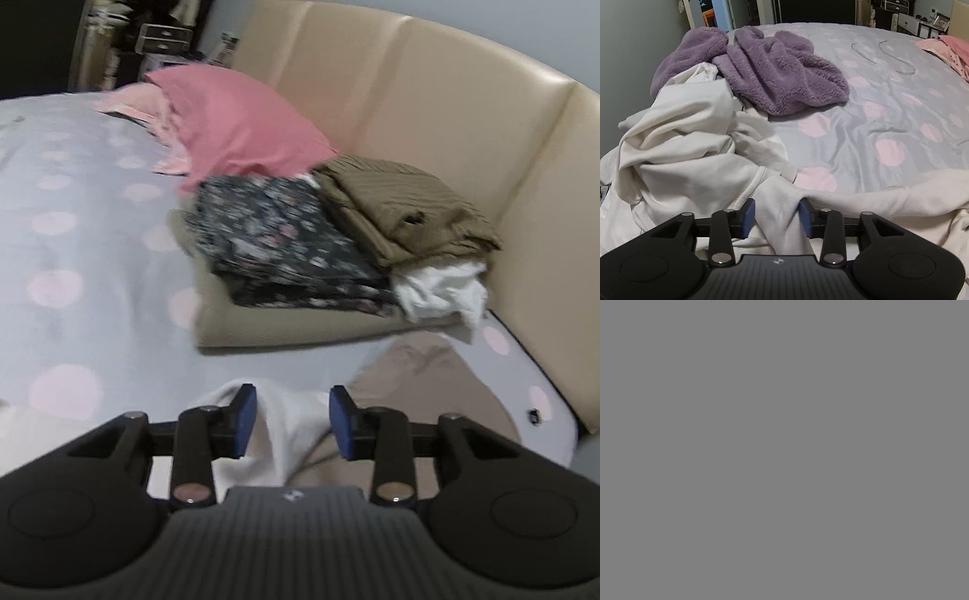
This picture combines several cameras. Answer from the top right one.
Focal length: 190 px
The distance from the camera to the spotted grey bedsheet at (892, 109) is 45.1 cm.
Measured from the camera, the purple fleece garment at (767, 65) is 40.2 cm away.
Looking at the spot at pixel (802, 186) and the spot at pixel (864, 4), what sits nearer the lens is the spot at pixel (802, 186).
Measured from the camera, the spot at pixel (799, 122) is 42.6 cm away.
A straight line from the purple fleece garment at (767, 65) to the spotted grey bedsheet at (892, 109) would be 34.4 cm long.
